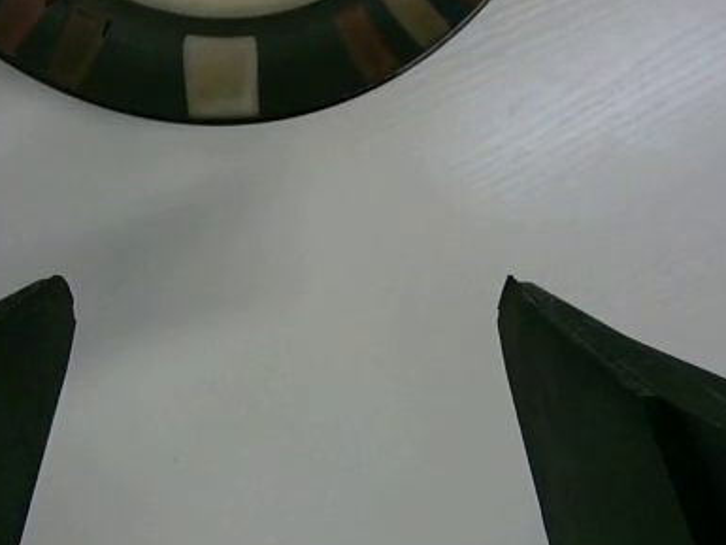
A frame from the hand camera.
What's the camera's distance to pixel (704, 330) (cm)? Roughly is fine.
approx. 35 centimetres
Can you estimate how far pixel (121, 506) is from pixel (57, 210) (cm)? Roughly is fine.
approx. 14 centimetres
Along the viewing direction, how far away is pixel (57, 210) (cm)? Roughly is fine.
approx. 26 centimetres
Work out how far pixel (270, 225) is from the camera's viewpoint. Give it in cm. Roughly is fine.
approx. 28 centimetres
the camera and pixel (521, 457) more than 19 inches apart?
no
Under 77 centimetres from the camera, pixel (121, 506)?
yes
